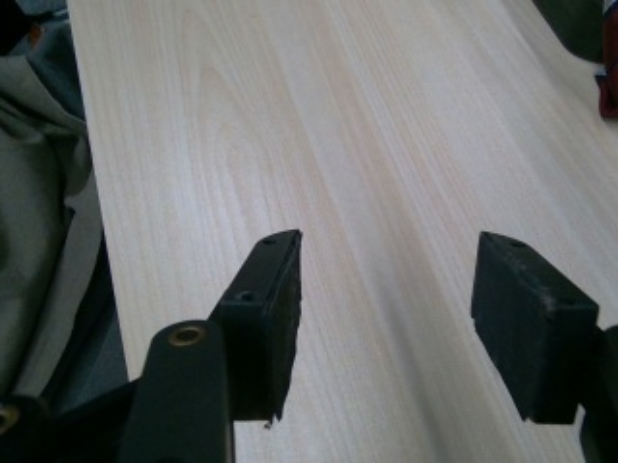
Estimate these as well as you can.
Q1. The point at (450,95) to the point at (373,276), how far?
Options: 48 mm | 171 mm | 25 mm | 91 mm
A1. 91 mm

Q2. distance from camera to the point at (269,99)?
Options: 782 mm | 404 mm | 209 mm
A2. 209 mm

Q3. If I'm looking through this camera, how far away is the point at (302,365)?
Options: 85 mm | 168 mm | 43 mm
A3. 168 mm

